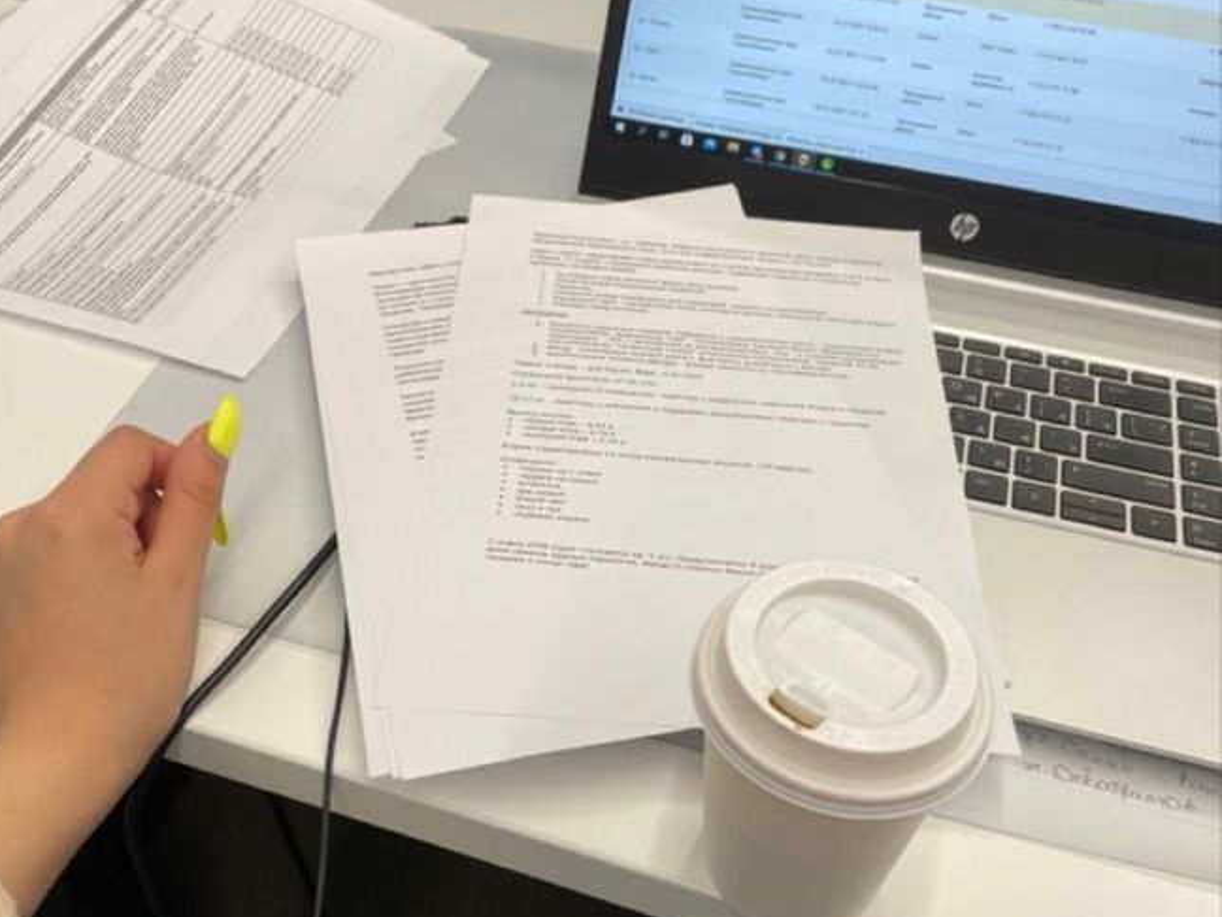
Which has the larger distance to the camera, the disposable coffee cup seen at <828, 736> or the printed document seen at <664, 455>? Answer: the printed document
